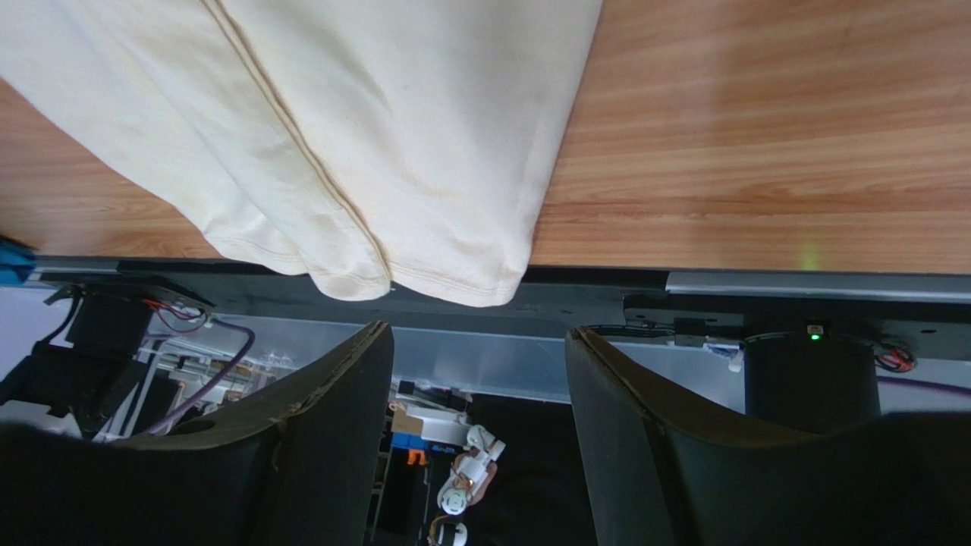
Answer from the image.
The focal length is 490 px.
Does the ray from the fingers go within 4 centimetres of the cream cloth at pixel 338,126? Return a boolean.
False
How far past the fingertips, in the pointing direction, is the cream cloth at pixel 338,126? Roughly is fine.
Still 8 centimetres.
